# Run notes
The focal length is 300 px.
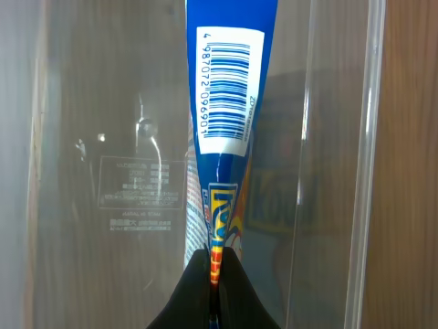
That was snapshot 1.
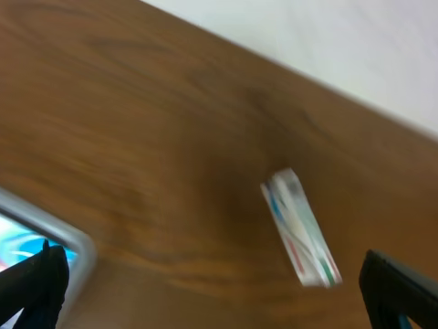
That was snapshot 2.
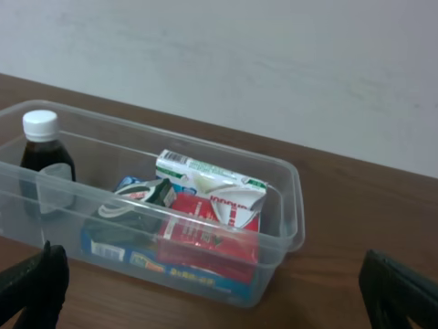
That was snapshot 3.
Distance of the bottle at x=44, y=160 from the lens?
approx. 281 mm
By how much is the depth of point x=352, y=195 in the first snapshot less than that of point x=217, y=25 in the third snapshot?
296 mm
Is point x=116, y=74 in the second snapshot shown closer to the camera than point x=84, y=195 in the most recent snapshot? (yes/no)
no
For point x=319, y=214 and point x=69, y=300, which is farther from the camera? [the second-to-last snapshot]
point x=319, y=214
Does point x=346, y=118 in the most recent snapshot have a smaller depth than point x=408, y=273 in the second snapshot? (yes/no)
no
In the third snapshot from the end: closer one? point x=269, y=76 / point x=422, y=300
point x=269, y=76
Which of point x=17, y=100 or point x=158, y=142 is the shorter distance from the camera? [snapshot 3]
point x=158, y=142
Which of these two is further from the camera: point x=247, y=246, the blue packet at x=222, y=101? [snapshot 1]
point x=247, y=246
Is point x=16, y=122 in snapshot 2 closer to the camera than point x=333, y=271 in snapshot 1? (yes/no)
no
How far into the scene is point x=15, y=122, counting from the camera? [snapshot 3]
approx. 308 mm
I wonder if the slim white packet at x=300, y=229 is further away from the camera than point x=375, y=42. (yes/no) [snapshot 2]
no
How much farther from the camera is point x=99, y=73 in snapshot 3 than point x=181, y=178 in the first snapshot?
426 mm
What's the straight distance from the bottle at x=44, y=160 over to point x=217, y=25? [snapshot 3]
approx. 379 mm
